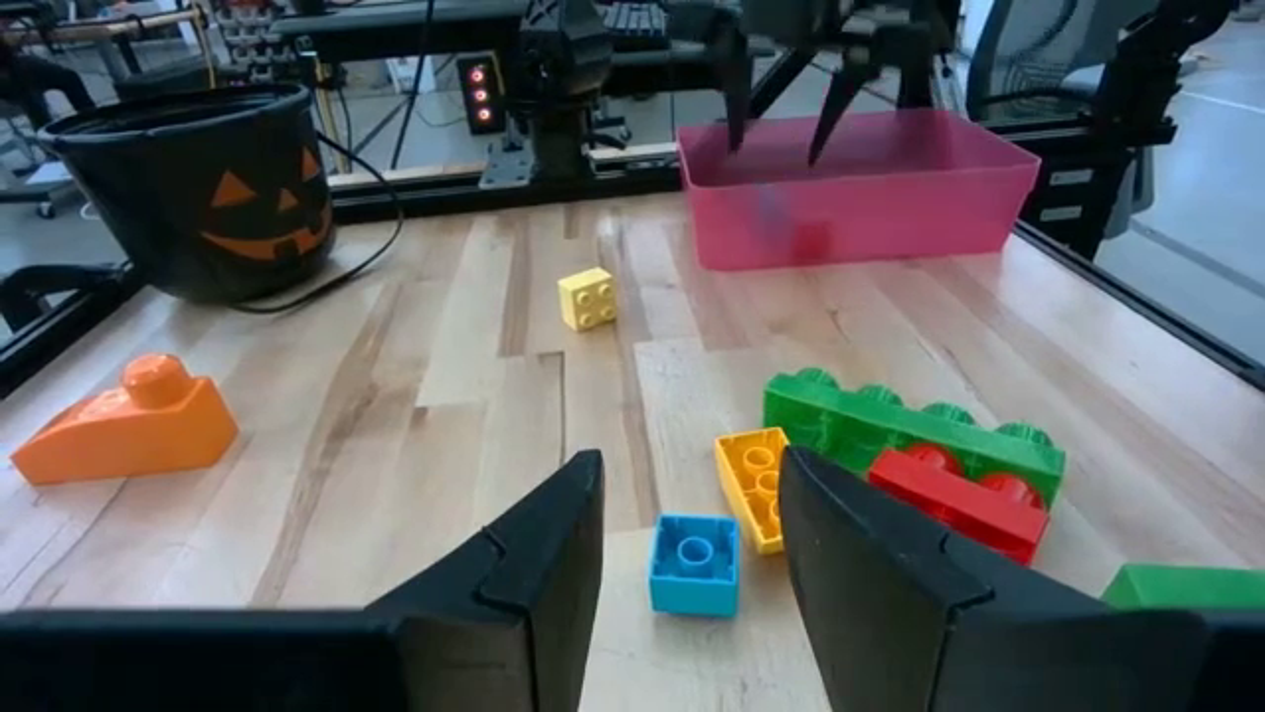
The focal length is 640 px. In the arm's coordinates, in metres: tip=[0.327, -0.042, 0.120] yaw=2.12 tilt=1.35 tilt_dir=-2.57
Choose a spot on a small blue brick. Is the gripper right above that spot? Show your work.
Small blue brick: pixel (692, 564)
Where the gripper would land: below the picture
Gap right in the picture ≈ 0.002 m
Gap up in the picture ≈ 0.074 m
Picture right, in the arm's axes = (cos(yaw), sin(yaw)) = (cos(2.12), sin(2.12)) = (-0.522, 0.853)
Picture up, in the arm's axes = (-sin(yaw), cos(yaw)) = (-0.853, -0.522)
Move = gap right × picture right + gap up × picture up = 0.002 × (-0.522, 0.853) + 0.074 × (-0.853, -0.522) = (-0.064, -0.037) m
New position = tip + move = (0.327, -0.042) + (-0.064, -0.037) = (0.263, -0.079) m
Length of the move = √((-0.064)² + (-0.037)²) = 0.074 m
Lined up (within 0.02 m)? 0.074 ≥ 0.02, so no
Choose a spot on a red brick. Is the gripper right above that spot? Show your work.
Red brick: pixel (959, 497)
Where the gripper would land: below the picture
Gap right in the picture ≈ 0.104 m
Gap up in the picture ≈ 0.093 m
Picture right, in the arm's axes = (cos(yaw), sin(yaw)) = (cos(2.12), sin(2.12)) = (-0.522, 0.853)
Picture up, in the arm's axes = (-sin(yaw), cos(yaw)) = (-0.853, -0.522)
Move = gap right × picture right + gap up × picture up = 0.104 × (-0.522, 0.853) + 0.093 × (-0.853, -0.522) = (-0.134, 0.040) m
New position = tip + move = (0.327, -0.042) + (-0.134, 0.040) = (0.193, -0.002) m
Length of the move = √((-0.134)² + 0.040²) = 0.140 m
Lined up (within 0.02 m)? 0.140 ≥ 0.02, so no
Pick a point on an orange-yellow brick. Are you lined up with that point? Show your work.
Orange-yellow brick: pixel (752, 485)
Where the gripper would land: below the picture
Gap right in the picture ≈ 0.030 m
Gap up in the picture ≈ 0.116 m
Picture right, in the arm's axes = (cos(yaw), sin(yaw)) = (cos(2.12), sin(2.12)) = (-0.522, 0.853)
Picture up, in the arm's axes = (-sin(yaw), cos(yaw)) = (-0.853, -0.522)
Move = gap right × picture right + gap up × picture up = 0.030 × (-0.522, 0.853) + 0.116 × (-0.853, -0.522) = (-0.115, -0.035) m
New position = tip + move = (0.327, -0.042) + (-0.115, -0.035) = (0.212, -0.077) m
Length of the move = √((-0.115)² + (-0.035)²) = 0.120 m
Lined up (within 0.02 m)? 0.120 ≥ 0.02, so no
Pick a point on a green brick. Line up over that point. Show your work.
Green brick: pixel (910, 424)
Where the gripper would land: below the picture
Gap right in the picture ≈ 0.100 m
Gap up in the picture ≈ 0.137 m
Picture right, in the arm's axes = (cos(yaw), sin(yaw)) = (cos(2.12), sin(2.12)) = (-0.522, 0.853)
Picture up, in the arm's axes = (-sin(yaw), cos(yaw)) = (-0.853, -0.522)
Move = gap right × picture right + gap up × picture up = 0.100 × (-0.522, 0.853) + 0.137 × (-0.853, -0.522) = (-0.169, 0.014) m
New position = tip + move = (0.327, -0.042) + (-0.169, 0.014) = (0.158, -0.028) m
Length of the move = √((-0.169)² + 0.014²) = 0.170 m
Already lined up (within 0.02 m)? 0.170 ≥ 0.02, so no
